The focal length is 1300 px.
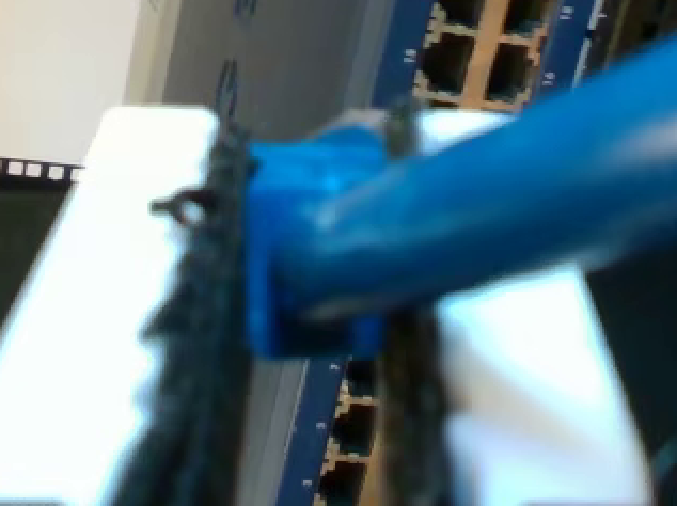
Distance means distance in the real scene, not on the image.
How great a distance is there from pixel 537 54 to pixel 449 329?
0.20 metres

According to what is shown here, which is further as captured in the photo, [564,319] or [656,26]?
[656,26]

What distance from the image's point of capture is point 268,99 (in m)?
0.34

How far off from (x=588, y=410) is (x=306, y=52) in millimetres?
242

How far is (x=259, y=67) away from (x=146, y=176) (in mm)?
258

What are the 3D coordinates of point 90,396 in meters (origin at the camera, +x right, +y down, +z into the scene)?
(-0.014, 0.008, 0.073)

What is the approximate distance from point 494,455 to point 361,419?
0.734ft

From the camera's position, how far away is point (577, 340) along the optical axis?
79mm

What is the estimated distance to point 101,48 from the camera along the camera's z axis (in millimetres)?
2697

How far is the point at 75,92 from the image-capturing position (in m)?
2.71

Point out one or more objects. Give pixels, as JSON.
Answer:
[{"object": "cable", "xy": [675, 114]}]

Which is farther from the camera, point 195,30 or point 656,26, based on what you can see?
point 195,30

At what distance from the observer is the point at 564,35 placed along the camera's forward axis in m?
0.27

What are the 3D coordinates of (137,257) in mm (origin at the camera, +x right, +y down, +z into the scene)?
(-13, 0, 86)

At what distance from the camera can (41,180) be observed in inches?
44.80

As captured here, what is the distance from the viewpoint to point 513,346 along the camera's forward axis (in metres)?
0.08

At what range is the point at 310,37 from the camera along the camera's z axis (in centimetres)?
30.7
